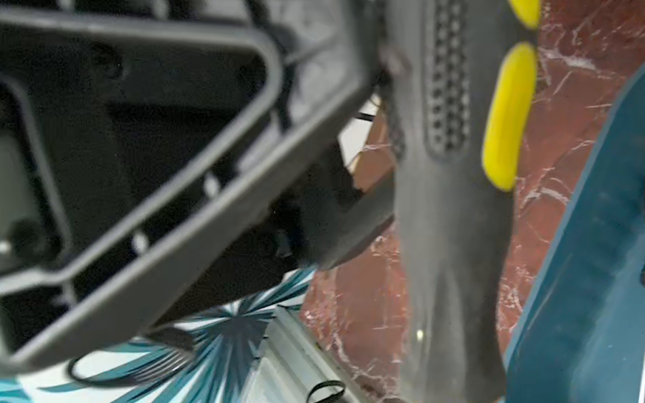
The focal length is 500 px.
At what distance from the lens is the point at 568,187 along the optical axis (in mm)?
355

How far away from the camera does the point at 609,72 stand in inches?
14.01

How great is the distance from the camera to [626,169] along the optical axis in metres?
0.28

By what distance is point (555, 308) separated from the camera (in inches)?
10.97

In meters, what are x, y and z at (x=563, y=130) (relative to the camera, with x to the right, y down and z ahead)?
(0.193, -0.055, 0.377)

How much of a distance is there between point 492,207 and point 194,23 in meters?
0.05

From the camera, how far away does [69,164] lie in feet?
0.35

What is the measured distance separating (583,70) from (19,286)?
1.304ft

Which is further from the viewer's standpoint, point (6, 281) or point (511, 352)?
point (511, 352)

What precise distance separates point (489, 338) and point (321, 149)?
38 mm

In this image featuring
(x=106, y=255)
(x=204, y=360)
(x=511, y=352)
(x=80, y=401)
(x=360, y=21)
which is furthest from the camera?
(x=204, y=360)

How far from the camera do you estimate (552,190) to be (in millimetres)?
369

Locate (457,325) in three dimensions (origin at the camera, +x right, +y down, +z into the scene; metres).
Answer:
(0.021, 0.018, 0.073)

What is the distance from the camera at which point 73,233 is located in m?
0.10

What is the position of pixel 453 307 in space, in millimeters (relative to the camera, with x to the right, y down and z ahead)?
(20, 15, 73)

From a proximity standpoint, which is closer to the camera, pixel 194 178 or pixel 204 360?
pixel 194 178

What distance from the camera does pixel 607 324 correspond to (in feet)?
0.93

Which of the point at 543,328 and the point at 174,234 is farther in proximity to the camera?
the point at 543,328

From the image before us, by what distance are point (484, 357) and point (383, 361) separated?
1.430ft

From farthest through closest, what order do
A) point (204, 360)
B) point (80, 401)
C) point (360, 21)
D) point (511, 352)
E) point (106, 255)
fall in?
1. point (204, 360)
2. point (80, 401)
3. point (511, 352)
4. point (106, 255)
5. point (360, 21)

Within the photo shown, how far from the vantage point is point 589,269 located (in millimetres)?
281

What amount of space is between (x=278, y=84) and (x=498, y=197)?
3.6cm
